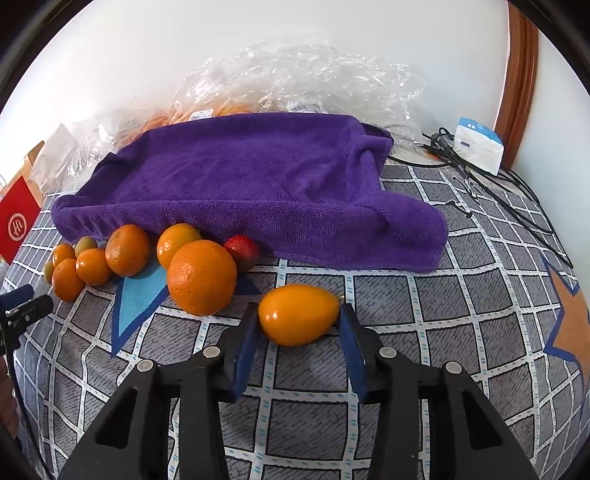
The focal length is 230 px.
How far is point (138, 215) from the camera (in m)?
0.14
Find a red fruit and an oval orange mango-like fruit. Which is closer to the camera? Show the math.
Red fruit: at (240, 247), depth ≈ 13.5 cm
Oval orange mango-like fruit: at (295, 314), depth ≈ 10.4 cm
Comparison: 10.4 < 13.5
Closer: oval orange mango-like fruit
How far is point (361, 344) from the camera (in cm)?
8.2
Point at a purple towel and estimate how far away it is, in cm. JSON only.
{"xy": [294, 182], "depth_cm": 20.0}
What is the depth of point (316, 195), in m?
0.18
